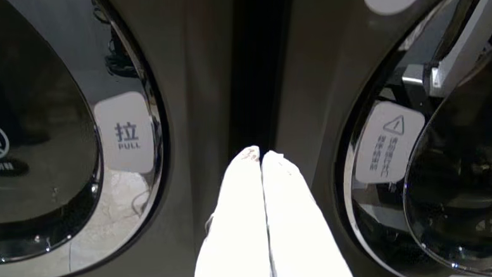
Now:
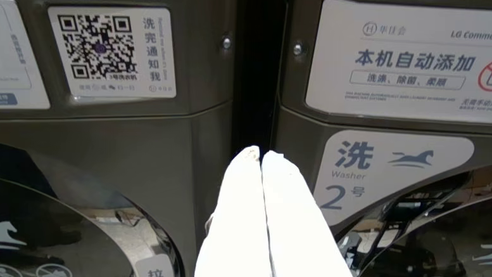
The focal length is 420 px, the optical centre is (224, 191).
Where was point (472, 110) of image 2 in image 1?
out of view
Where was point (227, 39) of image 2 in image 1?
out of view
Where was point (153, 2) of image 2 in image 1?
out of view
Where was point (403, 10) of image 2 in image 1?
out of view
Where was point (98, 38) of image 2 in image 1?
out of view
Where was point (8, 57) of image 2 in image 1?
out of view
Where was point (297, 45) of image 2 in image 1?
out of view
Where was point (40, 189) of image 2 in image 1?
out of view
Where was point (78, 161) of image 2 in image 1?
out of view
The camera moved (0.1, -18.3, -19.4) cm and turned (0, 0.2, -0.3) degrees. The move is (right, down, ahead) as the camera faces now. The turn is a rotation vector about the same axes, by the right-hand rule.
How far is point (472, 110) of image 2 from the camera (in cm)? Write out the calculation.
Same point in image 1: out of view, so can't triangulate
Estimated depth ≈ 38.9 cm
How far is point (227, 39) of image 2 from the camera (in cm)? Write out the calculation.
Same point in image 1: out of view, so can't triangulate
Estimated depth ≈ 38.4 cm
